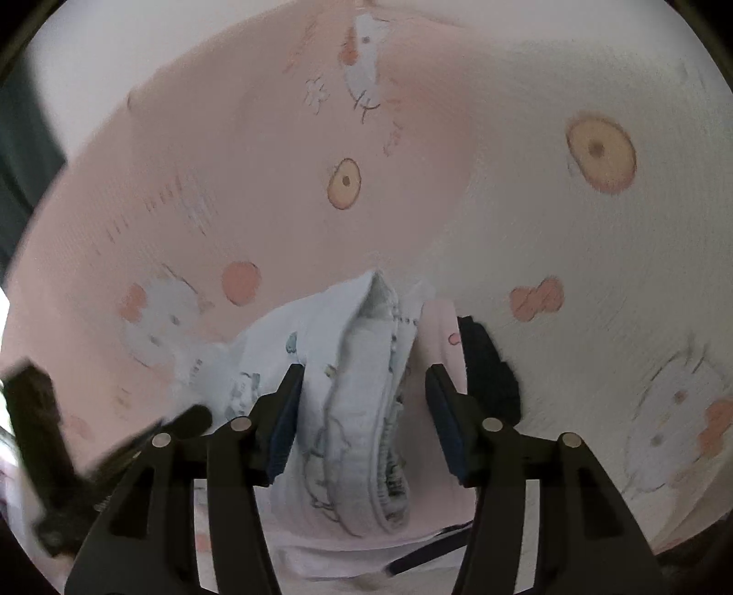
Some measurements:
1. Depth reading at point (479, 426)? Answer in m. Digits only.
0.074
2. please estimate depth for point (531, 456)
Answer in m. Digits only.
0.063
3. Which object lies further away from the lens, point (254, 465) or point (291, 387)?
point (291, 387)
4. Estimate the camera's range to point (473, 480). Answer in m. Digits only.
0.062
5. From the camera's point of view, is point (450, 411) more than 0.2 m away? Yes or no?
no
